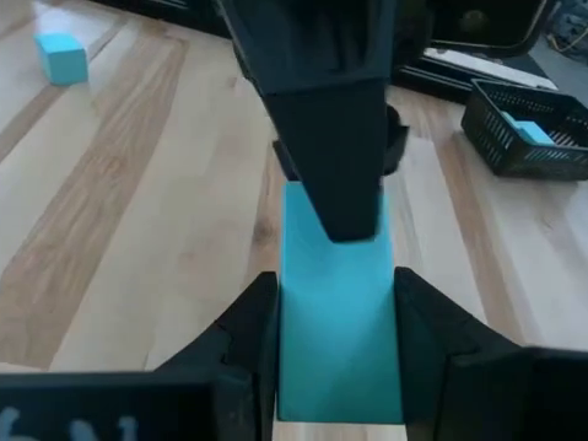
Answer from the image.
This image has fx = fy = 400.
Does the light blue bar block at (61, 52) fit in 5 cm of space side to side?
yes
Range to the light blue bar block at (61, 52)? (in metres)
about 0.328 m
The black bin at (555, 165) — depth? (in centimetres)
about 42.1 cm
